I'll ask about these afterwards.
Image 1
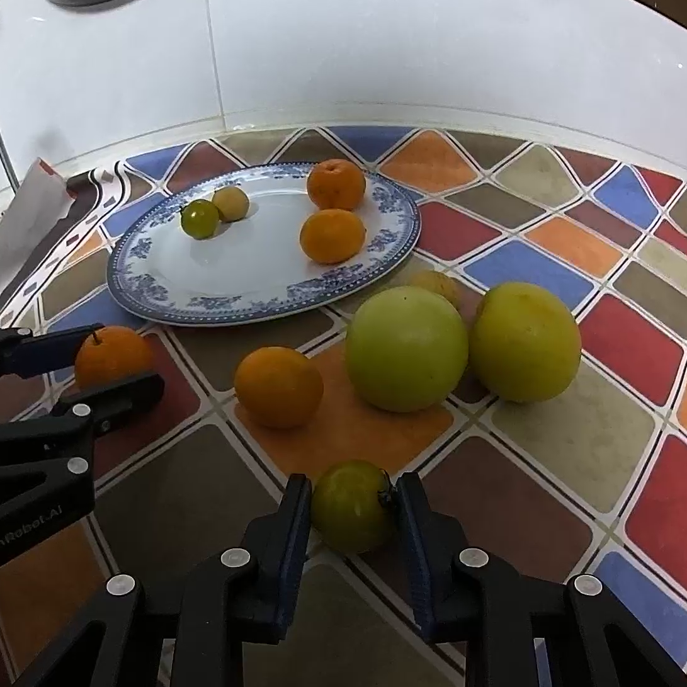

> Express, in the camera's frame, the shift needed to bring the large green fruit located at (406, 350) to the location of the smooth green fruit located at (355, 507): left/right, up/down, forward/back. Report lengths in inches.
Left by 0.7 in, then down by 1.9 in, then back by 1.1 in.
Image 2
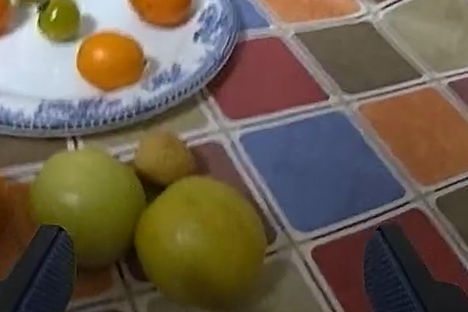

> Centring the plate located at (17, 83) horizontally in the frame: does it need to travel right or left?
Right.
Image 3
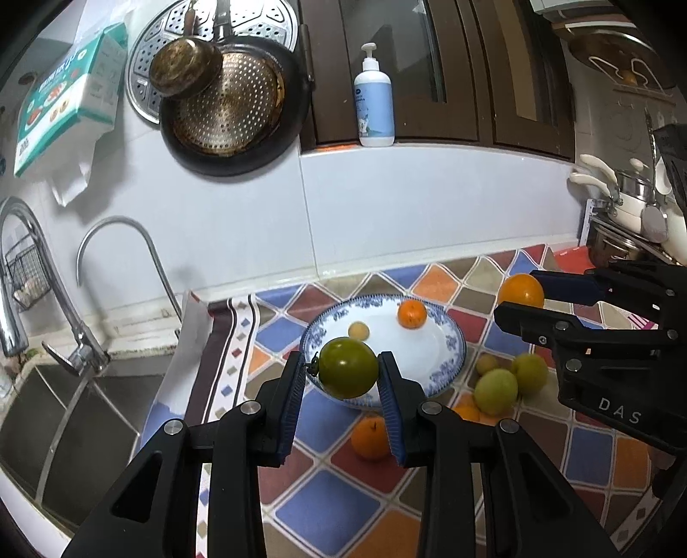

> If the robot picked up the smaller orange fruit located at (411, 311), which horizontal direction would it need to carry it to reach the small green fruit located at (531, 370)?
Right.
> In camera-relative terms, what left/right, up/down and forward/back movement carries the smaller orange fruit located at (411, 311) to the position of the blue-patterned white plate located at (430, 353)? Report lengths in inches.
Right by 0.7 in, then down by 2.1 in, then back by 1.4 in.
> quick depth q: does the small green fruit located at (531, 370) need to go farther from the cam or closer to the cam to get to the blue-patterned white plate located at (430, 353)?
Farther.
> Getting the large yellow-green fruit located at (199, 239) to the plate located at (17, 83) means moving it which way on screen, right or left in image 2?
Left.
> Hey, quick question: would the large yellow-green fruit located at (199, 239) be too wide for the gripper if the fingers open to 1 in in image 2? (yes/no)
Yes.
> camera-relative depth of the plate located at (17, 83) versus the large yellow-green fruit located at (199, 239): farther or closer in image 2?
Farther.
